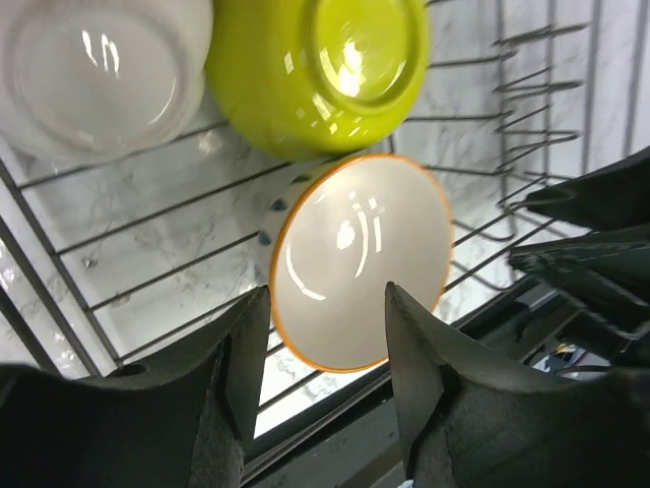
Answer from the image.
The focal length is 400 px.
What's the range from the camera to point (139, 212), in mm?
~204 mm.
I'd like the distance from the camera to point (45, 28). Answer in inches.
~4.2 in.
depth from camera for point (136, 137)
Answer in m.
~0.137 m.
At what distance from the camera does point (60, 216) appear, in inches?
~7.3 in.
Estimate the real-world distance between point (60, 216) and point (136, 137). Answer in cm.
~8.1 cm.
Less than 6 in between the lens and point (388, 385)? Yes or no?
No.
